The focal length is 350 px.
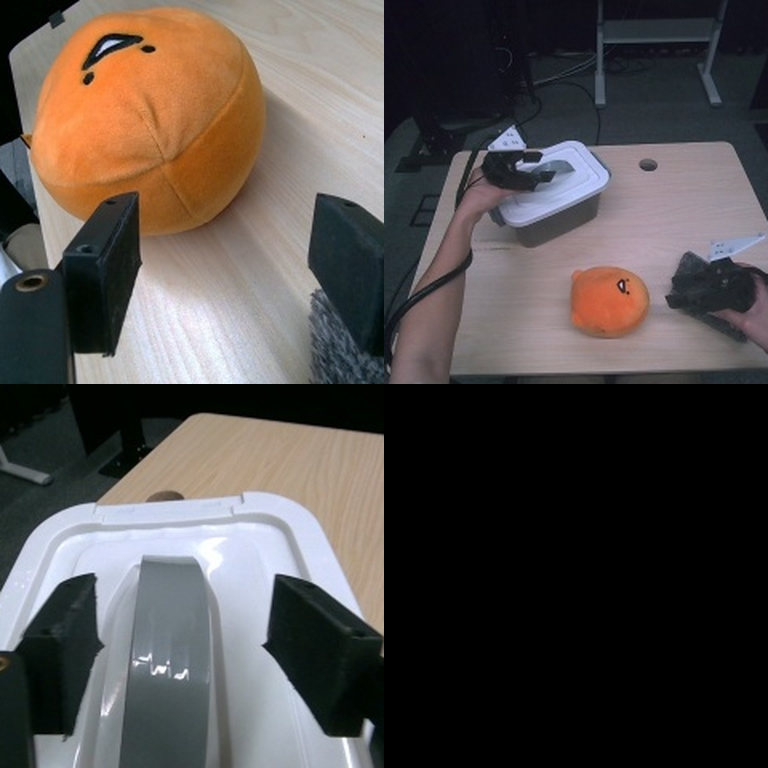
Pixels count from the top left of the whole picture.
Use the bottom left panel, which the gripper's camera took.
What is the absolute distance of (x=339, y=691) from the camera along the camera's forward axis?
77 millimetres

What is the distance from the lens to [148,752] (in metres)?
0.10

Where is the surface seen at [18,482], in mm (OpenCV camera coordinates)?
(-925, -500, 1757)

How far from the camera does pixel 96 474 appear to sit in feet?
5.72

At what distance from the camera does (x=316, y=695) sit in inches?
3.28

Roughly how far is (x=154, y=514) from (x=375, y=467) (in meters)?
0.37

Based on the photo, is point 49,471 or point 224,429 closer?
point 224,429

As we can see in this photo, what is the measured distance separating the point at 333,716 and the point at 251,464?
1.464 feet

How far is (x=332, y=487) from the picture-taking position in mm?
439

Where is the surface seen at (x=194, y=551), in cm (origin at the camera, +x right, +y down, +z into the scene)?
(0.1, -1.4, 19.4)

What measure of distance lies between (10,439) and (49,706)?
2.52 meters

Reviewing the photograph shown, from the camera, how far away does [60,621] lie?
0.07 metres

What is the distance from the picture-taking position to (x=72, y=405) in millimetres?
1371

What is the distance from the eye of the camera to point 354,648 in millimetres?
73

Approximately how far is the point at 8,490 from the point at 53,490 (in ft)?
0.85

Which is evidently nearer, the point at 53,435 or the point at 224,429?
the point at 224,429

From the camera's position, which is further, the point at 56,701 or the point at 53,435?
the point at 53,435
